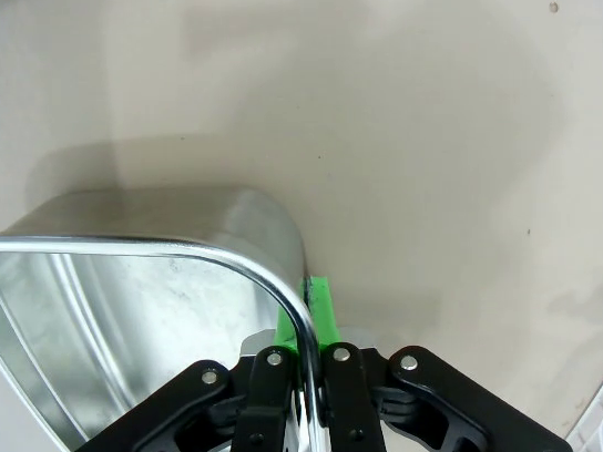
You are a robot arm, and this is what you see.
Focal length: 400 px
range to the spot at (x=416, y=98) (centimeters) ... 12
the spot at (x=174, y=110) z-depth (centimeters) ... 13
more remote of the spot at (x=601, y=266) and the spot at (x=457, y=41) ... spot at (x=601, y=266)
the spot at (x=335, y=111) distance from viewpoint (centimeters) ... 12
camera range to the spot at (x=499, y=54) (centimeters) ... 11
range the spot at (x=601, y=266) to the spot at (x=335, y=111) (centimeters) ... 13
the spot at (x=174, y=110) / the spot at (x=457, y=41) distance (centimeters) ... 9
